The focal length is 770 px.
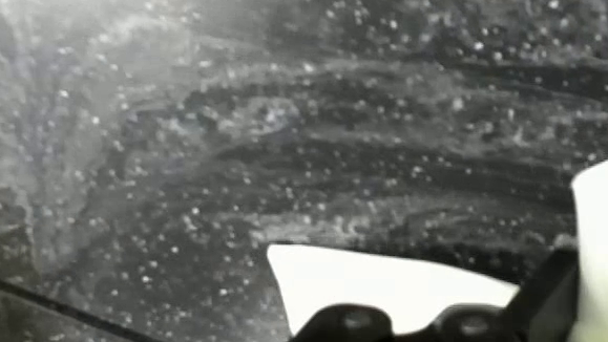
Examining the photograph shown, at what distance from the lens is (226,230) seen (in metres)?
0.21

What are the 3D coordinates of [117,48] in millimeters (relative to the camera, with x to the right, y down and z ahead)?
(-44, -29, 198)

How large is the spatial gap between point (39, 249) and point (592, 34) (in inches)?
6.70

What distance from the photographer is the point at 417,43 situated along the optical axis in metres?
0.17

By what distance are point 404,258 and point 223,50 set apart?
6.7cm

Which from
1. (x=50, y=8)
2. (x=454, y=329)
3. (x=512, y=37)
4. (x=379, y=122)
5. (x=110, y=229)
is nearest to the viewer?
(x=454, y=329)

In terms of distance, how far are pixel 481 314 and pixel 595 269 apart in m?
0.03

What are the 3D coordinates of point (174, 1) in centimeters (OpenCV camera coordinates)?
(-2.9, -3.9, 18.6)

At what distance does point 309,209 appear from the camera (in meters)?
0.20

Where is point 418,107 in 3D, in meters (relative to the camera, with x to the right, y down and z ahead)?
(0.026, -0.014, 0.174)

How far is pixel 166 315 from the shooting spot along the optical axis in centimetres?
23.5

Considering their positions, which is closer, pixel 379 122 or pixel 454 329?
pixel 454 329

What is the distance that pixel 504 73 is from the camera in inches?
6.39

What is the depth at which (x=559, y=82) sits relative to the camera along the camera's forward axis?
158 millimetres

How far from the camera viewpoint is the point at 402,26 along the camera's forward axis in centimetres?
16.7

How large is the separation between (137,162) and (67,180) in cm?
2.5

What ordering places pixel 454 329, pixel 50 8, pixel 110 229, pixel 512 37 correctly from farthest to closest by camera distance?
pixel 110 229 > pixel 50 8 > pixel 512 37 > pixel 454 329

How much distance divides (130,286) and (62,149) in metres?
0.04

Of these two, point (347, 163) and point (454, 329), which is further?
point (347, 163)

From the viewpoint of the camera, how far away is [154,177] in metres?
0.21

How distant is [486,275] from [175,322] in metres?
0.10

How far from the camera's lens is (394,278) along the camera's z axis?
0.20 meters

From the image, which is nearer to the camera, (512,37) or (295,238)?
(512,37)
